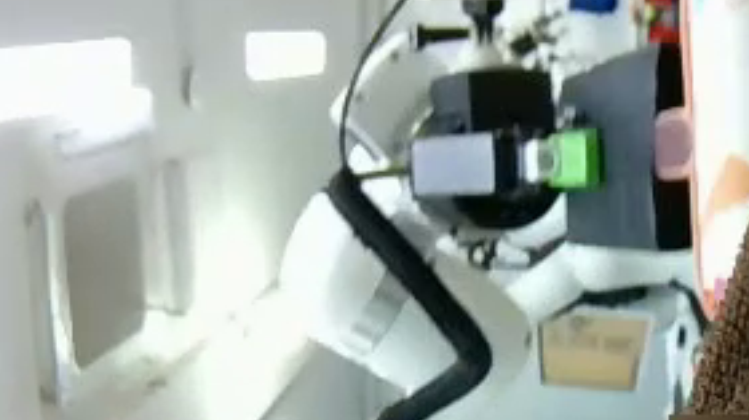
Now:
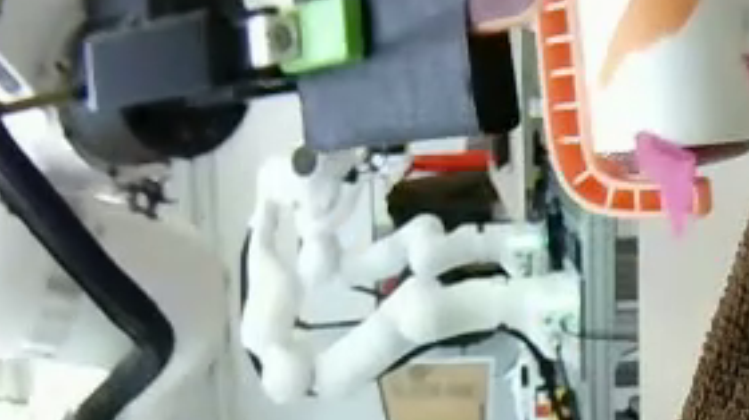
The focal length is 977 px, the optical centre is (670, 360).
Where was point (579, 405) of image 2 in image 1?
hidden
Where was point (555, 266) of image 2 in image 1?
hidden
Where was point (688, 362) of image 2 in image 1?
out of view
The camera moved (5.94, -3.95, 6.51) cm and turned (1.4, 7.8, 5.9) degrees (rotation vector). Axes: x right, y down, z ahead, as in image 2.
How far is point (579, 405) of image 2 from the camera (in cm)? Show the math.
In image 1: hidden, so can't triangulate
Estimated depth ≈ 209.5 cm
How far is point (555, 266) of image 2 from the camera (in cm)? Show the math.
In image 1: hidden, so can't triangulate
Estimated depth ≈ 231.9 cm
